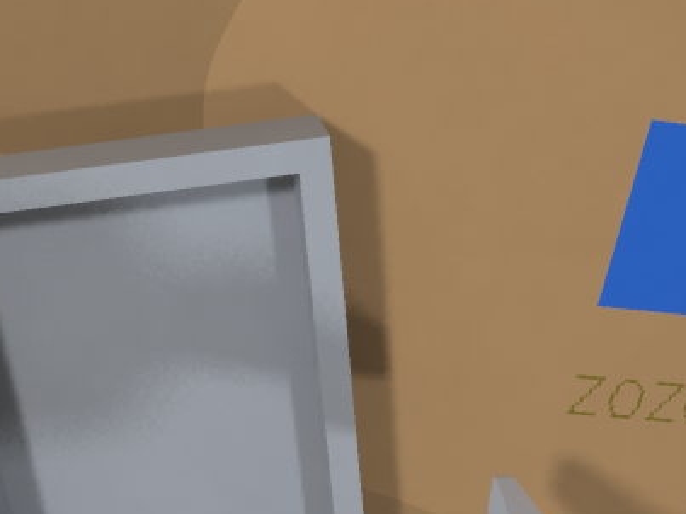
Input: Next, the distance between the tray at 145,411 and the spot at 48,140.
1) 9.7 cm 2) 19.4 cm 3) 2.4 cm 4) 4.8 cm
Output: 4) 4.8 cm
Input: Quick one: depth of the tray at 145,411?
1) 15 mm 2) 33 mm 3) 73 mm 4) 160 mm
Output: 4) 160 mm
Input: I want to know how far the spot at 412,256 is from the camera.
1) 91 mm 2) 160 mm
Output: 2) 160 mm
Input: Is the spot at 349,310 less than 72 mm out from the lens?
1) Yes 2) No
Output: 2) No
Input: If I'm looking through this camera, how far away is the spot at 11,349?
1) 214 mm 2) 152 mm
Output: 2) 152 mm
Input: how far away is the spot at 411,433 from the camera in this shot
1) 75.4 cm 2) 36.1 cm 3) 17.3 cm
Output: 3) 17.3 cm
